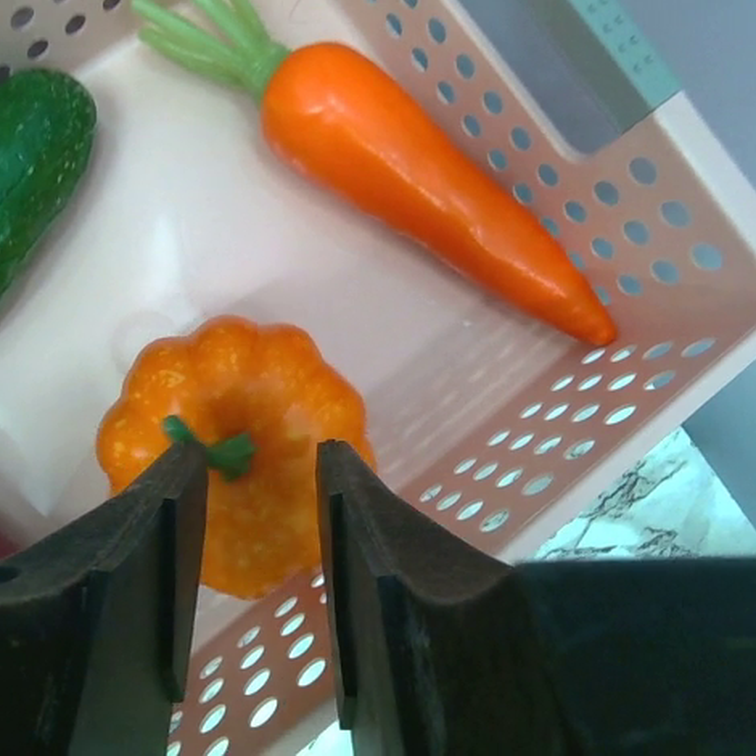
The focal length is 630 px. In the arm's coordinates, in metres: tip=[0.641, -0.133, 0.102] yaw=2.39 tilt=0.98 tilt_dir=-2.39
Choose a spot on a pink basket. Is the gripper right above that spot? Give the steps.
Pink basket: pixel (676, 283)
Spot straight below the gripper: (259, 456)
Gap right in the image: about 0.124 m
Gap up in the image: about 0.047 m
Image right, in the arm's axes = (cos(yaw), sin(yaw)) = (cos(2.39), sin(2.39)) = (-0.731, 0.683)
Image up, in the arm's axes = (-sin(yaw), cos(yaw)) = (-0.683, -0.731)
Move = gap right * image right + gap up * image up = 0.124 * (-0.731, 0.683) + 0.047 * (-0.683, -0.731) = (-0.123, 0.050) m
New position = tip + move = (0.641, -0.133) + (-0.123, 0.050) = (0.518, -0.083) m
Distance to move = sqrt((-0.123)^2 + 0.050^2) = 0.133 m
Lined up (within 0.02 m)? 0.133 >= 0.02, so no
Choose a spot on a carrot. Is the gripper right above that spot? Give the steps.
Carrot: pixel (412, 153)
Spot straight below the gripper: (259, 456)
Gap right in the image: about 0.052 m
Gap up in the image: about 0.095 m
Image right, in the arm's axes = (cos(yaw), sin(yaw)) = (cos(2.39), sin(2.39)) = (-0.731, 0.683)
Image up, in the arm's axes = (-sin(yaw), cos(yaw)) = (-0.683, -0.731)
Move = gap right * image right + gap up * image up = 0.052 * (-0.731, 0.683) + 0.095 * (-0.683, -0.731) = (-0.103, -0.034) m
New position = tip + move = (0.641, -0.133) + (-0.103, -0.034) = (0.538, -0.167) m
Distance to move = sqrt((-0.103)^2 + (-0.034)^2) = 0.108 m
Lined up (within 0.02 m)? 0.108 >= 0.02, so no
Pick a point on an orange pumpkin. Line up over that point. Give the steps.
Orange pumpkin: pixel (235, 386)
Spot straight below the gripper: (259, 456)
Gap right in the image: about -0.005 m
Gap up in the image: about 0.017 m
Image right, in the arm's axes = (cos(yaw), sin(yaw)) = (cos(2.39), sin(2.39)) = (-0.731, 0.683)
Image up, in the arm's axes = (-sin(yaw), cos(yaw)) = (-0.683, -0.731)
Move = gap right * image right + gap up * image up = -0.005 * (-0.731, 0.683) + 0.017 * (-0.683, -0.731) = (-0.008, -0.016) m
New position = tip + move = (0.641, -0.133) + (-0.008, -0.016) = (0.633, -0.149) m
Distance to move = sqrt((-0.008)^2 + (-0.016)^2) = 0.018 m
Lined up already (within 0.02 m)? 0.018 < 0.02, so yes
